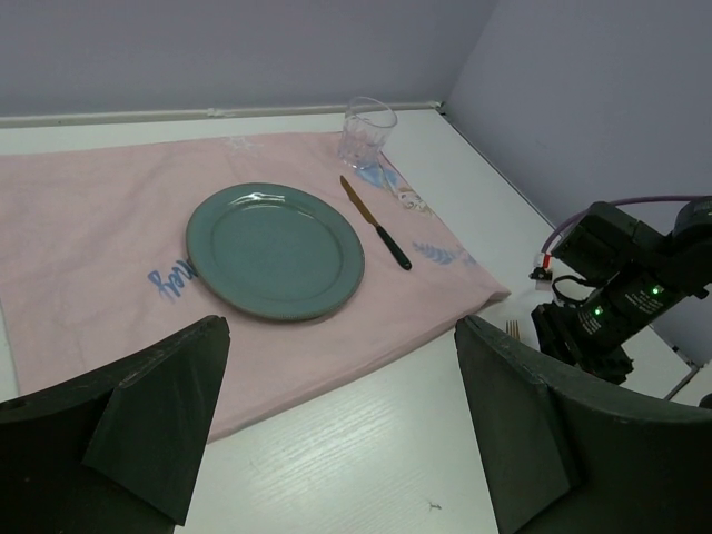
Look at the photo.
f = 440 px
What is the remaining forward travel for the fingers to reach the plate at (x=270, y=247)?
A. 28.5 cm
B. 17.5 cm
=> A
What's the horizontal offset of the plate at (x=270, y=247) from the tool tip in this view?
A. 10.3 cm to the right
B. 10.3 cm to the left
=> B
